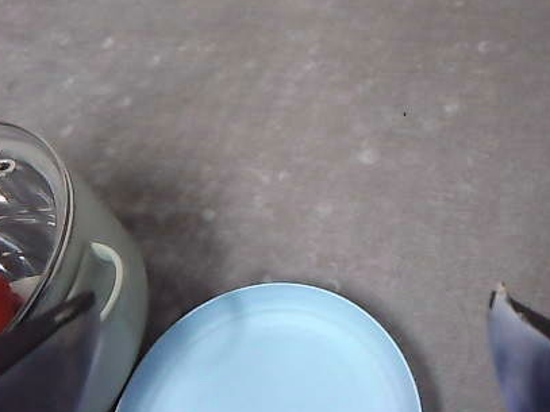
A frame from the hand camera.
Depth to the surface at x=529, y=296, please. Use a full sentence.
The surface at x=529, y=296 has a depth from the camera of 0.411 m.
Tell me the distance between the camera and the plate at x=258, y=407. Use a full sentence.
Relative to the camera, the plate at x=258, y=407 sits at a depth of 0.410 m.
Please compare the surface at x=322, y=373 and the surface at x=285, y=60 and say which is nearer to the camera. Use a full sentence.
Looking at the surface at x=322, y=373 and the surface at x=285, y=60, the camera sits closer to the surface at x=322, y=373.
How far is the surface at x=152, y=108 located from the plate at x=258, y=407? Use a full sentence.
As the crow flies, the surface at x=152, y=108 to the plate at x=258, y=407 is 0.336 m.
Is distance camera to the surface at x=533, y=8 smaller than 0.83 m? Return a boolean.
True
In this picture, how far from the camera is the surface at x=75, y=301? Use a full sentence.
Measured from the camera, the surface at x=75, y=301 is 0.120 m away.
I'd like the distance from the camera to the surface at x=152, y=108. Use a full sentence.
The depth at the surface at x=152, y=108 is 0.622 m.
please estimate depth for the surface at x=106, y=359
Use a full sentence.
Looking through the camera, the surface at x=106, y=359 is about 0.388 m away.
